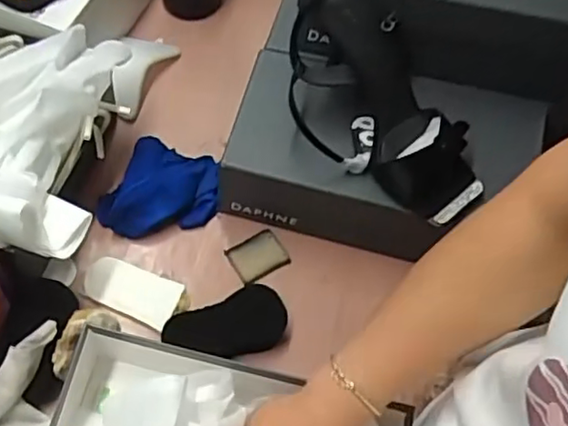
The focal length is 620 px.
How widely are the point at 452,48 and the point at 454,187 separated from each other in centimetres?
14.1

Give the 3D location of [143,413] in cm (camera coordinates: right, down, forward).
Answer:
(-11.3, 16.2, 47.6)

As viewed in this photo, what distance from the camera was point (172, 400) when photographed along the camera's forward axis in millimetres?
466

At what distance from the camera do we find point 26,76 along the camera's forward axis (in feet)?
1.827

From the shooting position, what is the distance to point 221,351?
2.024ft

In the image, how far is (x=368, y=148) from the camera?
666 millimetres

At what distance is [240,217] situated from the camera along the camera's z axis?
716 mm

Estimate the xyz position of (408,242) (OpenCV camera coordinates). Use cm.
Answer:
(12.1, 3.5, 68.3)

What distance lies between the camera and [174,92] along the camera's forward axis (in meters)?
0.866

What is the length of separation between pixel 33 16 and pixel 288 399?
19.09 inches

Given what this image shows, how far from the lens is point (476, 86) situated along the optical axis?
2.370 ft

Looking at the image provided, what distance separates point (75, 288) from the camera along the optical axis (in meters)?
0.651

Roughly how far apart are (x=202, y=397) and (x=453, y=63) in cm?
41.7

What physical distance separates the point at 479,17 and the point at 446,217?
185 mm

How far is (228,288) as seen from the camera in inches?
26.13

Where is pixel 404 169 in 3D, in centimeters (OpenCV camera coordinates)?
(10.3, -3.5, 61.1)

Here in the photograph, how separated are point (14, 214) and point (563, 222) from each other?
0.389 metres
